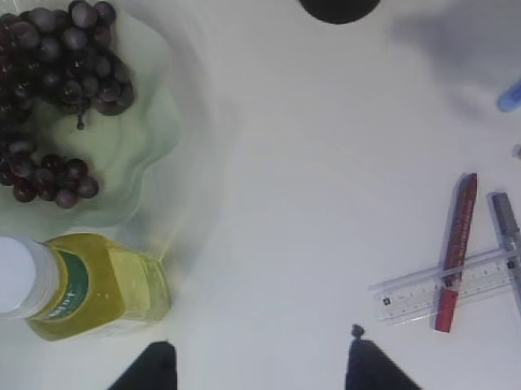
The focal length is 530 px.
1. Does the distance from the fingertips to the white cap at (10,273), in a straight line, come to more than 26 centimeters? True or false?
false
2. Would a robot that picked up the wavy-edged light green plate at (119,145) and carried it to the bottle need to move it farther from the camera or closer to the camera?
closer
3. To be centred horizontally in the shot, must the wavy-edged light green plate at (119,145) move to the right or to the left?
right
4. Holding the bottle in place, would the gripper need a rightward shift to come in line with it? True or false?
false
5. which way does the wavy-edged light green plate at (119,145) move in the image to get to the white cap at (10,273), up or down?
down
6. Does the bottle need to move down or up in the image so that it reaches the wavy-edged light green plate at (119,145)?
up
